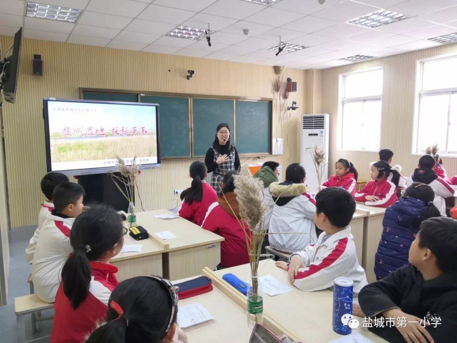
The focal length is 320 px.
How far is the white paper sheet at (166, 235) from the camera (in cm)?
258.6
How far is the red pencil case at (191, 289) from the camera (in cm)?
163.2
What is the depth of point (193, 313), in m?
1.41
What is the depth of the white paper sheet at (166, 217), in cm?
318.2
